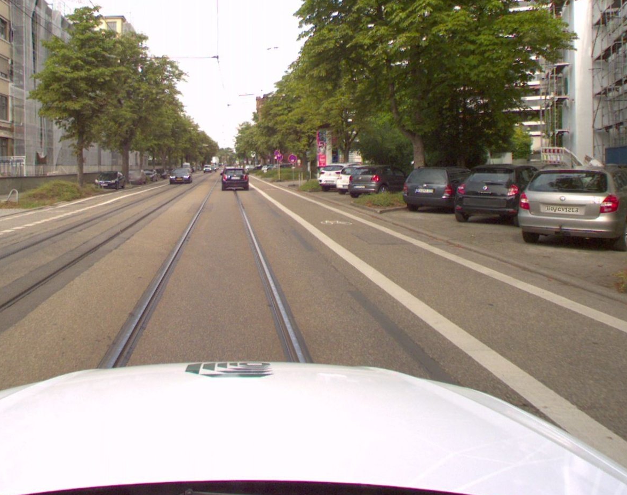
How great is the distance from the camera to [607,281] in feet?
24.5

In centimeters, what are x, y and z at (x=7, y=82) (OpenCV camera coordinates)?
(-3044, -1588, 4560)

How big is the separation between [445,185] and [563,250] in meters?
6.64

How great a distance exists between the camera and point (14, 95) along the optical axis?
4732cm

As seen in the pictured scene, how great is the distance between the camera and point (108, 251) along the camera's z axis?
352 inches

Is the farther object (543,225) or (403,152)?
(403,152)

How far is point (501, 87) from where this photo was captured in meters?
20.8

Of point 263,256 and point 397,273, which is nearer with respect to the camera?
point 397,273

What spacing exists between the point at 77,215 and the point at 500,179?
12.7 metres

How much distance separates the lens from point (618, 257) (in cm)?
937

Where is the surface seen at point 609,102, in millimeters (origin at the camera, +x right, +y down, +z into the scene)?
(16656, -8452, 32319)

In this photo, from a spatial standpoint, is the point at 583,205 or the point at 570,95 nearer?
the point at 583,205

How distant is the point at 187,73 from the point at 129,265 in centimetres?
3769

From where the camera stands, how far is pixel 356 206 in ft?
62.8

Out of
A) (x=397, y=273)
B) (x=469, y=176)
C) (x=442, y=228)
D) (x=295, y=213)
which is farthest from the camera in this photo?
(x=295, y=213)

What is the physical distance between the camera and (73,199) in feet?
83.2

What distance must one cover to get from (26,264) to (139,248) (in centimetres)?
208

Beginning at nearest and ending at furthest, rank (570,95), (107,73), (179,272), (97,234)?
1. (179,272)
2. (97,234)
3. (107,73)
4. (570,95)

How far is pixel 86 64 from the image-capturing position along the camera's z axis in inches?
1195

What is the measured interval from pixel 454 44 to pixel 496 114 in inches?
129

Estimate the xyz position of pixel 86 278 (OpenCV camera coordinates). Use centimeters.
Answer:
(-307, 44, 671)

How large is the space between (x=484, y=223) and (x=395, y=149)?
25329 mm

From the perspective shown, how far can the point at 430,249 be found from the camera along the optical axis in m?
9.98
